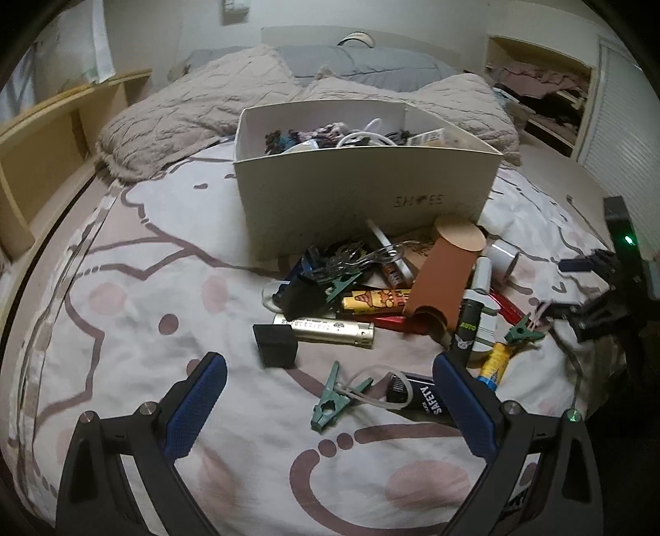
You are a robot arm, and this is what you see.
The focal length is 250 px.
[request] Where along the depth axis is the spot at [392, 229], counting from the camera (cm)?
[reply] 27.8 centimetres
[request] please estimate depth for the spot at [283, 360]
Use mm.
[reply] 175 millimetres
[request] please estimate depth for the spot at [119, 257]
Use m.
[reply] 0.236 metres
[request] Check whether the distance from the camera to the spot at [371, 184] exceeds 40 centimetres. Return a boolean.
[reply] False
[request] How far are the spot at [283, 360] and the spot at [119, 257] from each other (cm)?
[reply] 25.0 centimetres
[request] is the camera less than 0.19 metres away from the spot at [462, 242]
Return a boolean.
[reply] False
